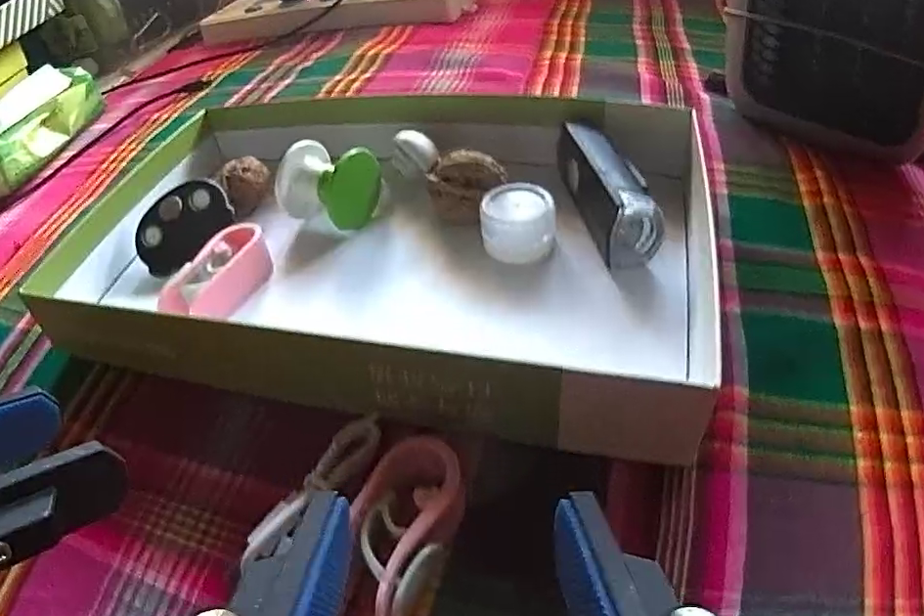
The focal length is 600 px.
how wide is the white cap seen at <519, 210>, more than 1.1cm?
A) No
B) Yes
B) Yes
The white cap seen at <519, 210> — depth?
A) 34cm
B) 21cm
B) 21cm
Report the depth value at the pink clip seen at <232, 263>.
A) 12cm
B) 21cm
B) 21cm
